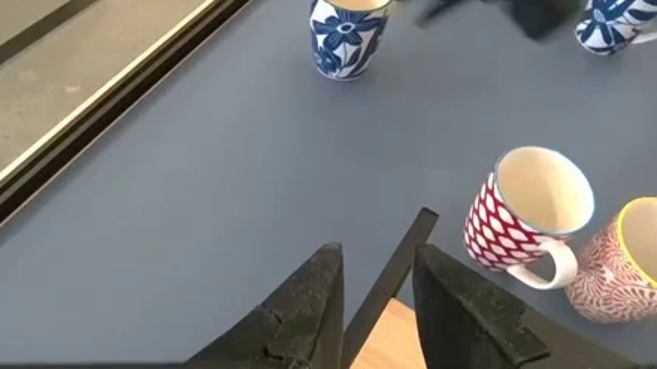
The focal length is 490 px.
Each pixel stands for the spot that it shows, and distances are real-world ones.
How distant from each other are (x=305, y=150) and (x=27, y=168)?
0.26 m

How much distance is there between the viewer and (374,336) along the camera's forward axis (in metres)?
0.37

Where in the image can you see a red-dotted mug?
[533, 212]

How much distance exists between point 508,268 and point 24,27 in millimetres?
1915

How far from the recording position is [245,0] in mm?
612

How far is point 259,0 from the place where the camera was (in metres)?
0.62

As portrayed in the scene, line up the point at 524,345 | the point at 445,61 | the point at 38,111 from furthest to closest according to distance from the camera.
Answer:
1. the point at 38,111
2. the point at 445,61
3. the point at 524,345

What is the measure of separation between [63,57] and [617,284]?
1811 mm

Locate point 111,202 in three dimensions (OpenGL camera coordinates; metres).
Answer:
(-0.205, -0.017, -0.459)

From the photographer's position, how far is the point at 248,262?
1.455 feet

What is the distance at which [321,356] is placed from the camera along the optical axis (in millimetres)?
67

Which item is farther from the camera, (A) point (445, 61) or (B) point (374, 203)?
(A) point (445, 61)

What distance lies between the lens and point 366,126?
21.09 inches

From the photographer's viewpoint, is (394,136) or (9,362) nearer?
(9,362)

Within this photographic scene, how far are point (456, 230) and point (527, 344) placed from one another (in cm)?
43.1

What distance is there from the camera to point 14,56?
5.446 feet

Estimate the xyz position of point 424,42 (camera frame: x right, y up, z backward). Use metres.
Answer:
(0.123, 0.181, -0.612)

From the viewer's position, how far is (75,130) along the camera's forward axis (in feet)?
1.58
